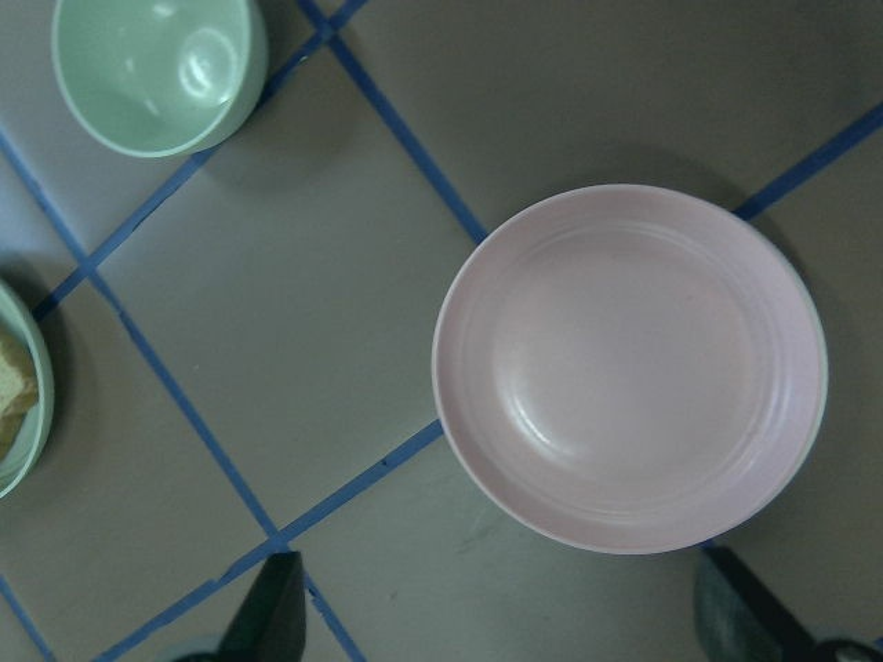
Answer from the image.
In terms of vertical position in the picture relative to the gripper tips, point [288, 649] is further down.
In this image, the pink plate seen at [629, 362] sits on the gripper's right.
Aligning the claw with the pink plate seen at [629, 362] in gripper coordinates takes 3.6 in right and 0.8 in up.
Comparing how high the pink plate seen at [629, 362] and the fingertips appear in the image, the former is higher.
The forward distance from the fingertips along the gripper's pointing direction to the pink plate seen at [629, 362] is 7.9 in.
